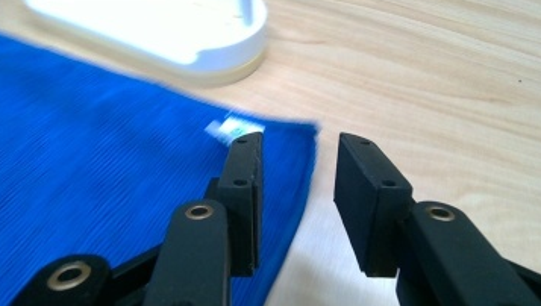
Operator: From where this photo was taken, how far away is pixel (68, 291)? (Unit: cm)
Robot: around 5.3 cm
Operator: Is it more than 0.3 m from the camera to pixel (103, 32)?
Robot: no
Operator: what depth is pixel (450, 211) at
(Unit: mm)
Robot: around 70 mm
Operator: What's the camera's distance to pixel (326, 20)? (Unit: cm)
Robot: around 22.7 cm
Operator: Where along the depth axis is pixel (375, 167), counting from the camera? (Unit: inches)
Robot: around 3.3 in
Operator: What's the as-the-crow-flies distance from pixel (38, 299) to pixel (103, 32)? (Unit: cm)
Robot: around 17.2 cm
